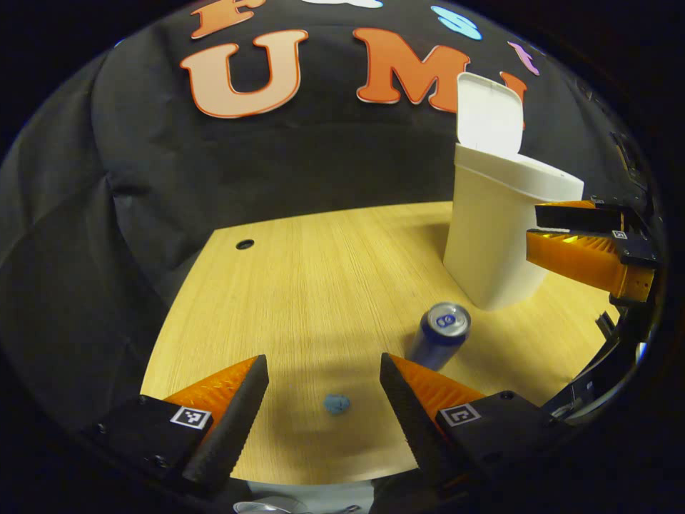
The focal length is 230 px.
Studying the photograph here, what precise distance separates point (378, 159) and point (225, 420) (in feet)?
2.076

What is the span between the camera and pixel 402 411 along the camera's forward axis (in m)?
0.090

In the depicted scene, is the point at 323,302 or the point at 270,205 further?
the point at 270,205

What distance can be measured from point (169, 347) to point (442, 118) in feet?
2.800

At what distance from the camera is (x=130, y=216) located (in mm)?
424

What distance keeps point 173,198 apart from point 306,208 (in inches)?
15.23

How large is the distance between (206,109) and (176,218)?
35.6 cm

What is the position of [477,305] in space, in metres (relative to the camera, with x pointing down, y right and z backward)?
(0.088, 0.226, -0.325)

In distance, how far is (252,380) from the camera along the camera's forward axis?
0.106 m

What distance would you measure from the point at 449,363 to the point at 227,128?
0.682 metres

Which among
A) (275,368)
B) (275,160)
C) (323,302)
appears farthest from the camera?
(275,160)

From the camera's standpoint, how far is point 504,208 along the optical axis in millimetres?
235

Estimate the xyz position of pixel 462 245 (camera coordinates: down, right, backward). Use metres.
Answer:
(-0.022, 0.205, -0.350)

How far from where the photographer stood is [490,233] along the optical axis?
27.4 centimetres

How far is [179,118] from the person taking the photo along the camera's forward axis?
0.357m

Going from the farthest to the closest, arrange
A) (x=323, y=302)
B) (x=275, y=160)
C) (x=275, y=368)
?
(x=275, y=160) > (x=323, y=302) > (x=275, y=368)

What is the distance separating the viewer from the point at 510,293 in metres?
0.287

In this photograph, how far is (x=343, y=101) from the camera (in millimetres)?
428

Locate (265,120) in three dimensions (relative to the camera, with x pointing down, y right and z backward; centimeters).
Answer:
(-37.3, -17.4, -43.0)

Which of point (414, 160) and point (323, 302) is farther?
point (414, 160)

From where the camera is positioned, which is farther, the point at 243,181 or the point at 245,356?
the point at 243,181

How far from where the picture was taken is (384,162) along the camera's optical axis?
1.842 ft
